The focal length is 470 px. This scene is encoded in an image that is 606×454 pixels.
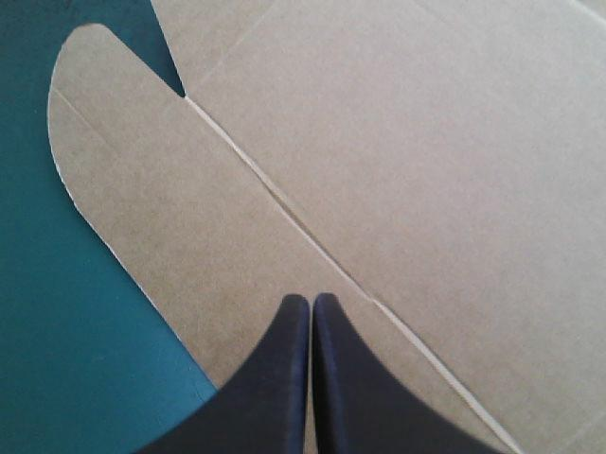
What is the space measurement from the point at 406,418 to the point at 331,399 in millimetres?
12

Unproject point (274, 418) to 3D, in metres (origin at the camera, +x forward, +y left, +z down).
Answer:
(0.068, 0.004, 0.031)

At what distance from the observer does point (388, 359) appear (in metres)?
0.206

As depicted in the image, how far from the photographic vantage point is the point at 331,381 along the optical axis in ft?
0.261

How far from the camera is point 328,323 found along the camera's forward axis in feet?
0.330

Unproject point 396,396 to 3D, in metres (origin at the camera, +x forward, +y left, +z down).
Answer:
(0.075, -0.015, 0.030)

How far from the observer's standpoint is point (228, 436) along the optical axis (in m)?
0.062

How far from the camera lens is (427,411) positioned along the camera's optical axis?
0.071 meters

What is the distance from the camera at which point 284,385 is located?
0.078 meters

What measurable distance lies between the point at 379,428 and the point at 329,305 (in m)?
0.047

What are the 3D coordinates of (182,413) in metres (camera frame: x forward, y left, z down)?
(0.208, 0.053, 0.092)

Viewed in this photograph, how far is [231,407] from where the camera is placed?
71 mm

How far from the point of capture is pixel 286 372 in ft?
0.270

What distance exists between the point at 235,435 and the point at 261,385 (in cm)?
1.5

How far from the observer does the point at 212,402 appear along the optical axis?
0.239 feet
